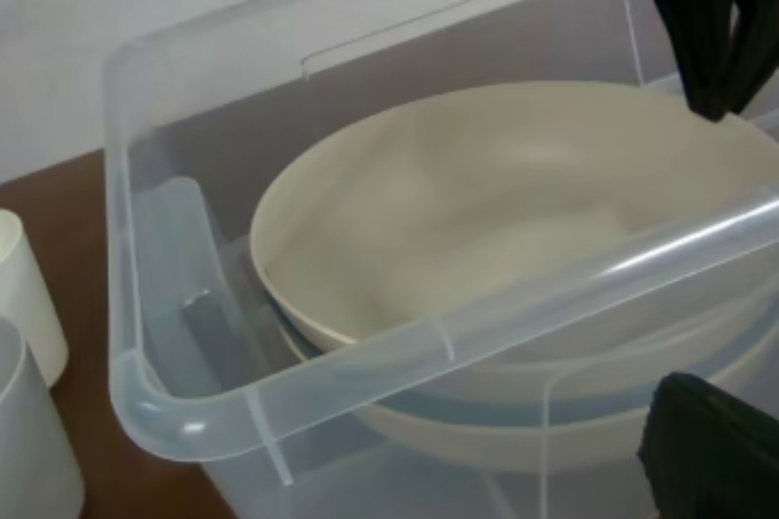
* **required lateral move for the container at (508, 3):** right
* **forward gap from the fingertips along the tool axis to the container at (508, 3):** 34.1 cm
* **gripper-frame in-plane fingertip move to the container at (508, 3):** right by 11.7 cm, down by 3.6 cm
